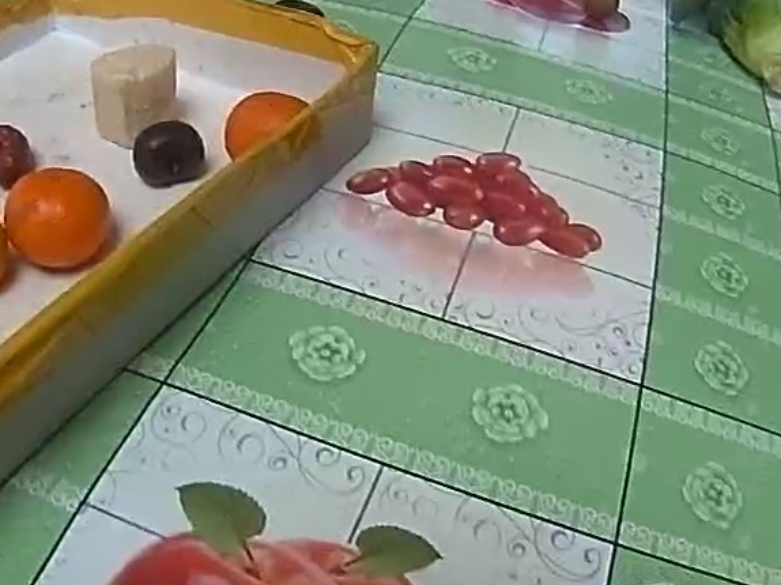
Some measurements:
Edge to edge, the orange seen at (57, 215) spans 3.5 centimeters.
The segment joining the orange seen at (57, 215) and the dark wrinkled fruit seen at (170, 154) has a length of 5.6 centimeters.
